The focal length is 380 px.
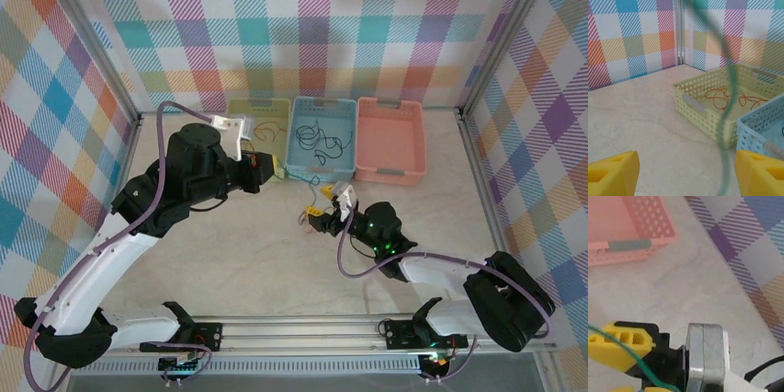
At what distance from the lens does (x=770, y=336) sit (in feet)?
2.552

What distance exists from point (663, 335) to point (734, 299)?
45.1 centimetres

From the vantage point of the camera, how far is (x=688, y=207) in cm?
82.4

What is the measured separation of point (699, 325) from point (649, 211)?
16.98 inches

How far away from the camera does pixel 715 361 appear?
0.251 metres

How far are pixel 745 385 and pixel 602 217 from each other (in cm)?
47.9

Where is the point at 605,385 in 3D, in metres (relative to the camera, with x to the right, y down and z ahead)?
(-0.111, 0.126, 0.515)

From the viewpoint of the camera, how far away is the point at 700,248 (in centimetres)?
77.7

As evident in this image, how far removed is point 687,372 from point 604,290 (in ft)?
1.191

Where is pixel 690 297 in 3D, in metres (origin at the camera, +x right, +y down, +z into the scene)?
(0.007, 0.006, 0.692)

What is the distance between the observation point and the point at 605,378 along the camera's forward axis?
519mm

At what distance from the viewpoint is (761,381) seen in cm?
69.9

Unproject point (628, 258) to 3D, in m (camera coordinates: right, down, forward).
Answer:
(-0.097, -0.060, 0.624)

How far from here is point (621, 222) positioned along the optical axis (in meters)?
0.671

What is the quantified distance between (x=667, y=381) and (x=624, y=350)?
0.043 m

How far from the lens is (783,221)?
78.0cm

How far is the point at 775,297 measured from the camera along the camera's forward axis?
2.747ft
